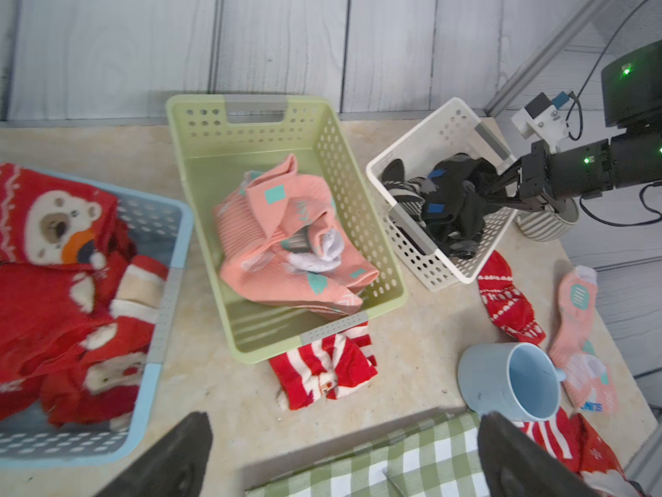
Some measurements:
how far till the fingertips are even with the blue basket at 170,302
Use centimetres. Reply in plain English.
Along the gripper's pointing direction, the blue basket at 170,302 lies ahead of the fingertips by 14.3 cm.
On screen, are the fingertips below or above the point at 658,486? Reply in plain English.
The fingertips appear above the point at 658,486 in the camera image.
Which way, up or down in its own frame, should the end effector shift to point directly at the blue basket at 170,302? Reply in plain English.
In the gripper frame, pointing straight at the blue basket at 170,302 requires the gripper to move down.
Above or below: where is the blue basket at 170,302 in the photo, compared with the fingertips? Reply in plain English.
The blue basket at 170,302 appears above the fingertips in the photo.
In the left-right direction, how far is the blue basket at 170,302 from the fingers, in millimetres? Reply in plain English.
With respect to the gripper tips, the lateral displacement of the blue basket at 170,302 is 147 mm left.
